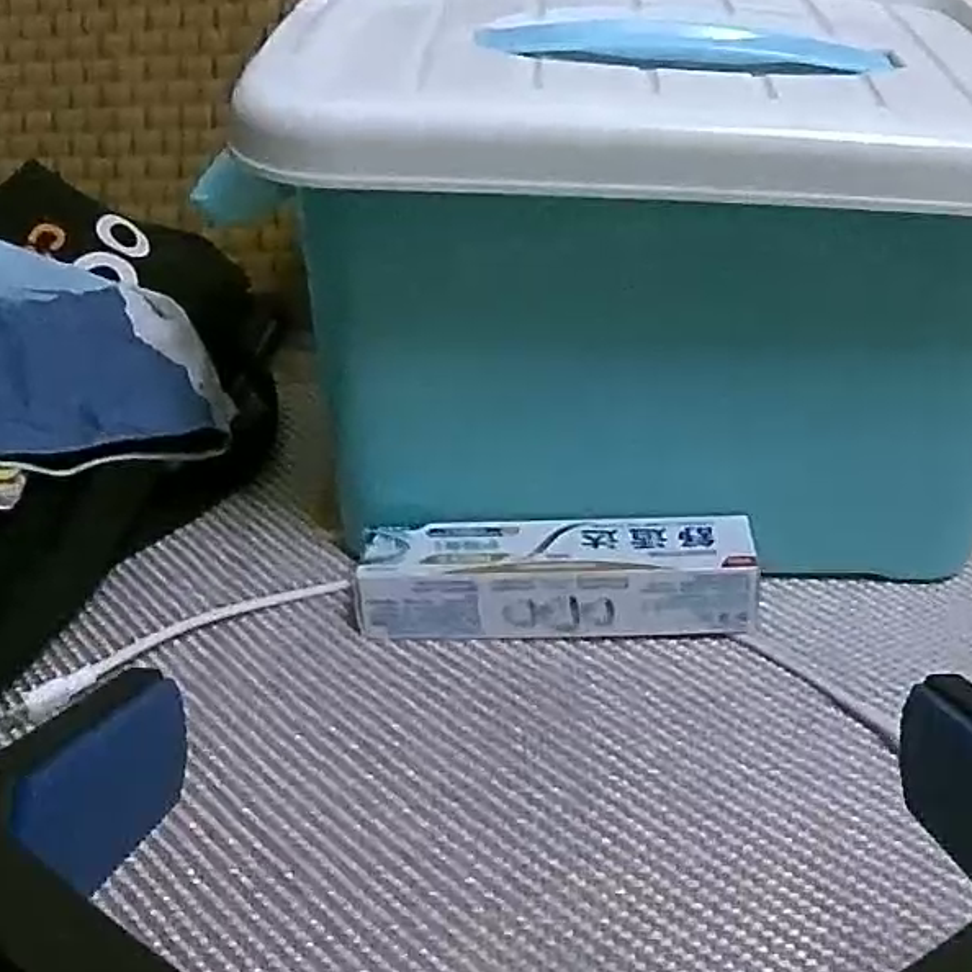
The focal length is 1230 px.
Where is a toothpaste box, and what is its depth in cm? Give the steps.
Location: (557, 580)
Endpoints: (353, 586), (757, 573)
Apparent span = √((757 - 353)² + (586 - 573)²) = 404 px
True span ≈ 12.1 cm
Depth = focal length · true span / apparent span = 1230 · 12.1 / 404 = 36.8 cm
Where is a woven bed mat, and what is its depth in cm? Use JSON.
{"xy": [557, 864], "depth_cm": 28.7}
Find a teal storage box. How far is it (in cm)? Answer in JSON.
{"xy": [671, 372], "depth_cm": 35.7}
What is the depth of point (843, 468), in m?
0.376
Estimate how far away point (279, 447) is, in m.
0.478
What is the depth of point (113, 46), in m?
0.555
